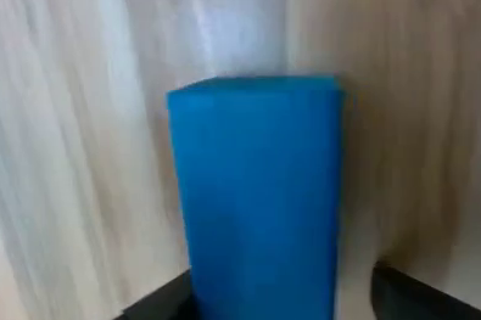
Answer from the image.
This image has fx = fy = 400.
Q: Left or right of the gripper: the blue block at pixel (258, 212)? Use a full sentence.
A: The blue block at pixel (258, 212) is positioned to the gripper's left.
